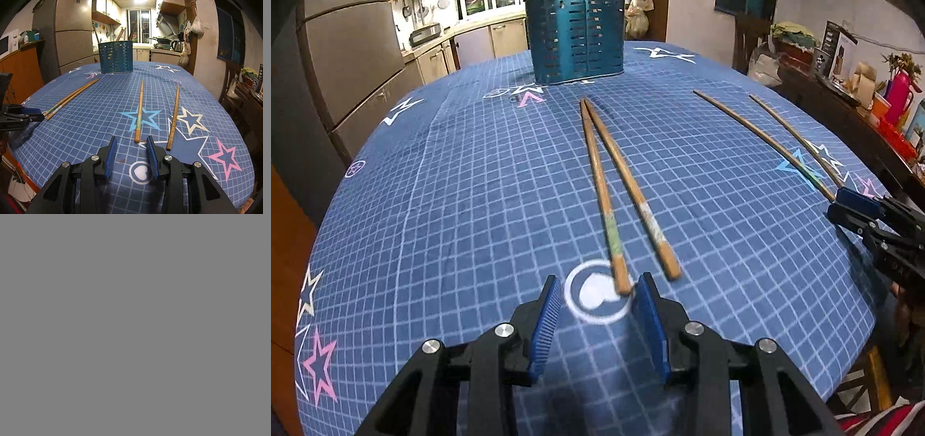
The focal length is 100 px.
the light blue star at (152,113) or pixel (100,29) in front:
light blue star at (152,113)
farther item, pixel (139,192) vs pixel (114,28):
pixel (114,28)
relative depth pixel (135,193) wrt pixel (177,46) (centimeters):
-115
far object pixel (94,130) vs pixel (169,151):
pixel (94,130)
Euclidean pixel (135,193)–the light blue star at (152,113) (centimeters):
13
